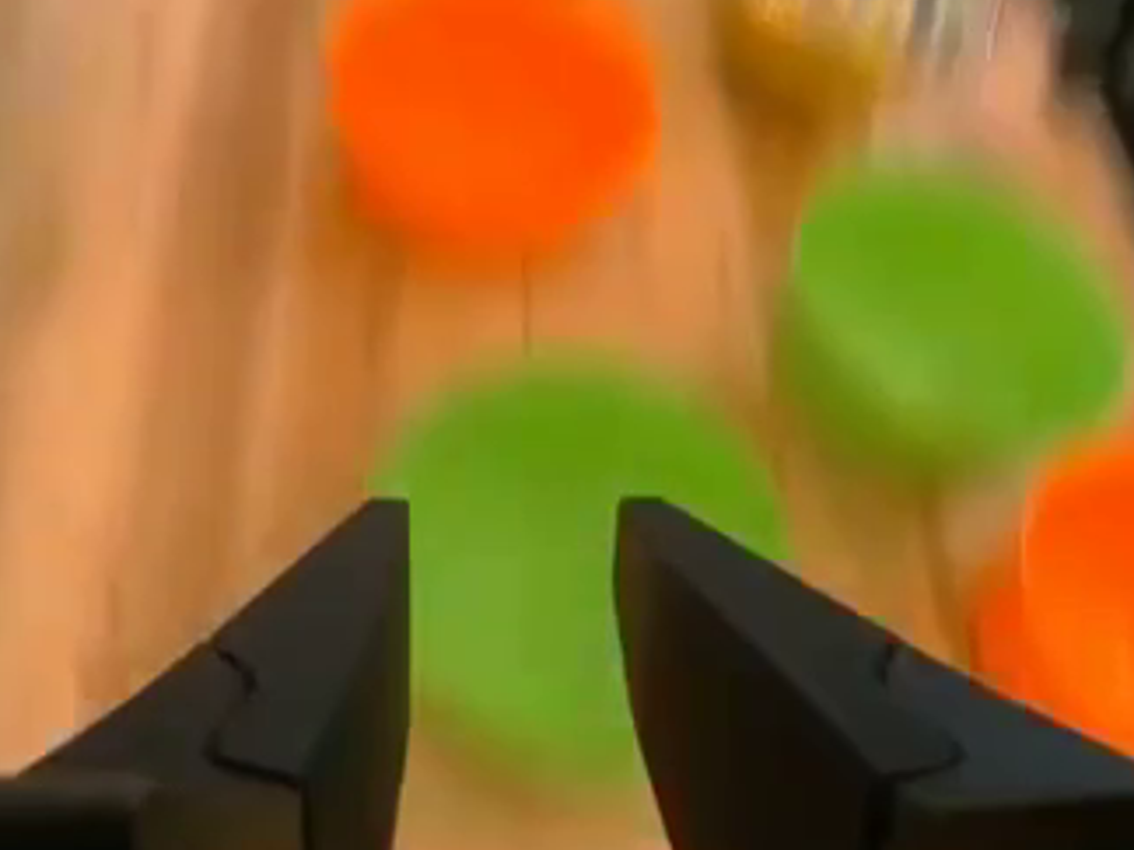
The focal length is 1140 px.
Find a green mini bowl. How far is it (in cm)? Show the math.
Location: (950, 320)
Edges: (774, 315), (1124, 329)
Size in pixels = sqrt((1124 - 774)**2 + (329 - 315)**2) = 350 px
True size ~ 11.9 cm
Distance from the camera = focal length * true size / size in pixels = 1140 * 11.9 / 350 = 38.8 cm
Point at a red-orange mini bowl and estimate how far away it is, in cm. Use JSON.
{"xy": [491, 57], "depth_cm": 44.7}
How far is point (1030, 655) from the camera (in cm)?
32.6
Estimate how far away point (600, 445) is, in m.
0.349
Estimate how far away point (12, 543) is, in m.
0.317
